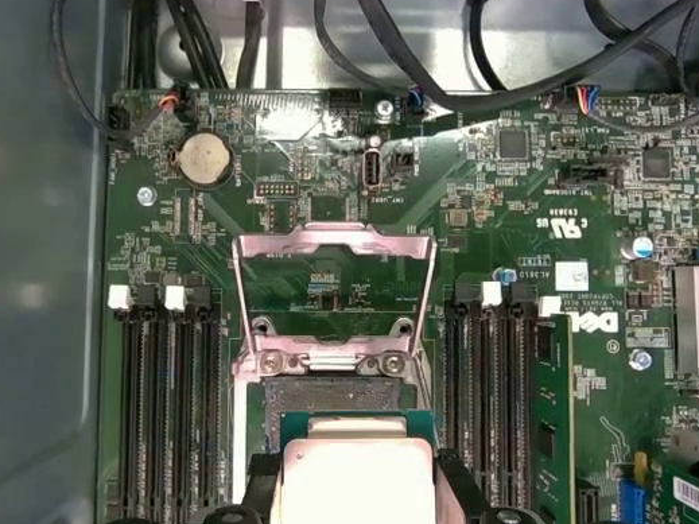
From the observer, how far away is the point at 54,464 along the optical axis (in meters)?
0.175

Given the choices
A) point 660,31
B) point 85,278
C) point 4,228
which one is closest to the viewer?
point 4,228

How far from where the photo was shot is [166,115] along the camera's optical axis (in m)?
0.211

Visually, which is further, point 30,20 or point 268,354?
point 268,354

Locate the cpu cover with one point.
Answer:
(330, 245)

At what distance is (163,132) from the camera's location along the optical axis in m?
0.211

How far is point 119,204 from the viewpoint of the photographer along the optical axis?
20.8 centimetres

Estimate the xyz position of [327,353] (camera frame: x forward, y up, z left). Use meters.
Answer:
(0.200, -0.034, 0.008)

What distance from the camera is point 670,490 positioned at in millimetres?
185

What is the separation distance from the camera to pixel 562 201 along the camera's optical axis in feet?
0.709

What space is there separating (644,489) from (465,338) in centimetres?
8.4

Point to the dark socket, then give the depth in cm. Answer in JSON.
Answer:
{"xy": [333, 395], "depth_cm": 20.2}

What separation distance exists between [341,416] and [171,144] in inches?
4.99

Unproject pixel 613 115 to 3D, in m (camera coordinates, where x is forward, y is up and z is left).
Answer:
(0.219, 0.060, -0.107)

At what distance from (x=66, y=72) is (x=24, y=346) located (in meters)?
0.090

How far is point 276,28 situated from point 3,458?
0.190 metres

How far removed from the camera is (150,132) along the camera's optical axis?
0.692 ft

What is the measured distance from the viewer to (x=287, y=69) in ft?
0.750

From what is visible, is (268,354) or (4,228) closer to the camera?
(4,228)
